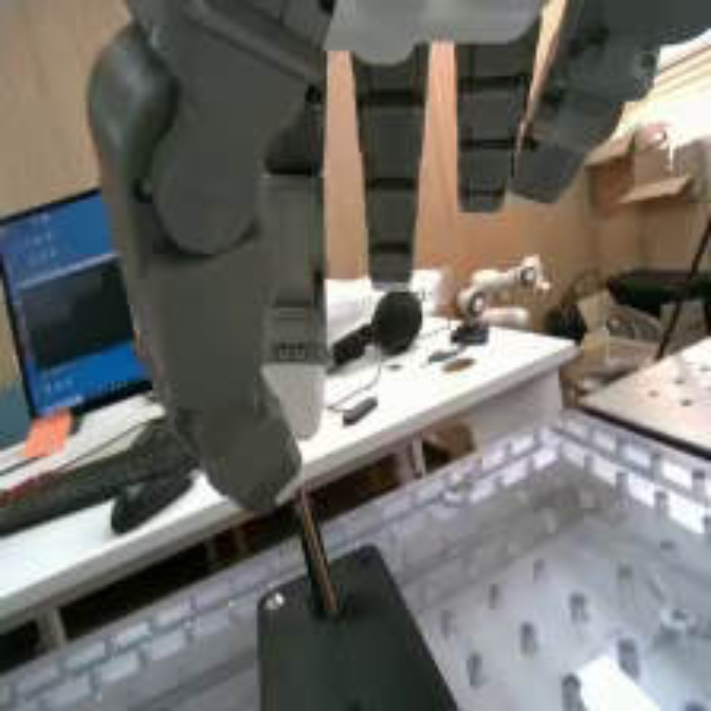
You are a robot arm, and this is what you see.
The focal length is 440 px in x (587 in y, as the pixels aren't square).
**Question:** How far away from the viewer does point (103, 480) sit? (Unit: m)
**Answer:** 0.711 meters.

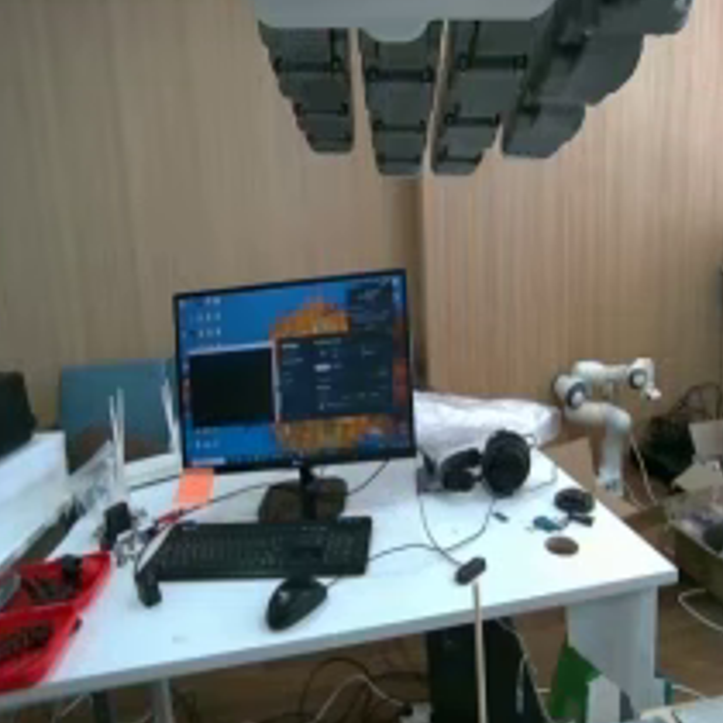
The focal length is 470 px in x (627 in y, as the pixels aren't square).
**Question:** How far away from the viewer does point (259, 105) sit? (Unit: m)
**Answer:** 2.634 meters.

